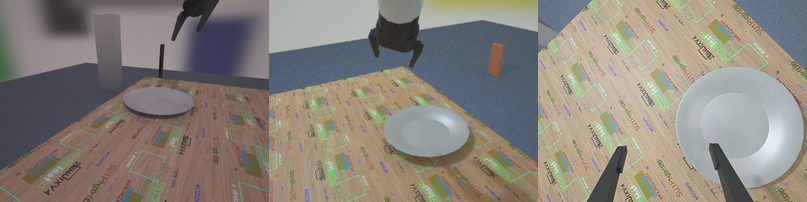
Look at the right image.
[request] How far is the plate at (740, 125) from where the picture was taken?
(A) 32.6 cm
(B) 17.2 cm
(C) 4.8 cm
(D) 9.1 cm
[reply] (A) 32.6 cm
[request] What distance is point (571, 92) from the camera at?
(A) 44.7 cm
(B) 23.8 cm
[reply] (A) 44.7 cm
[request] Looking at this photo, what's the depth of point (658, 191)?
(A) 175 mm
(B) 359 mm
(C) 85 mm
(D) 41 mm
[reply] (B) 359 mm
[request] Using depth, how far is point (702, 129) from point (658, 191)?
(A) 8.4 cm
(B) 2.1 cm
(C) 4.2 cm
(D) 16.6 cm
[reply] (D) 16.6 cm
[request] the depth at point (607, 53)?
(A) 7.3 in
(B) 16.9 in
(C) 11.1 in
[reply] (B) 16.9 in
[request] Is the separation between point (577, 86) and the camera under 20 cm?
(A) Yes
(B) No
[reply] (B) No
